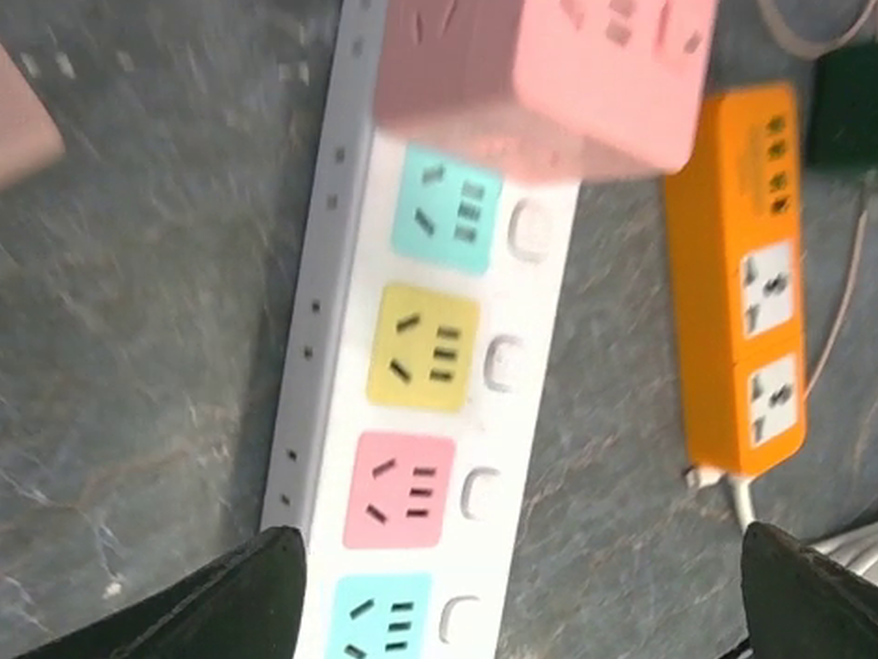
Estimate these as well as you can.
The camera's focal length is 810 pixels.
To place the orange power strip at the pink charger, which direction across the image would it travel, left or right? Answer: left
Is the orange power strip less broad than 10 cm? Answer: yep
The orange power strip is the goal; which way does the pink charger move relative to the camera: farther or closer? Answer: farther
